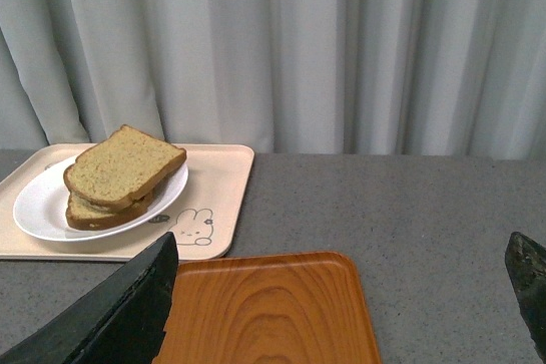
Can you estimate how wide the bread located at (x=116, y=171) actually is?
4.9 inches.

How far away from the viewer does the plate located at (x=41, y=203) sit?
22.5 inches.

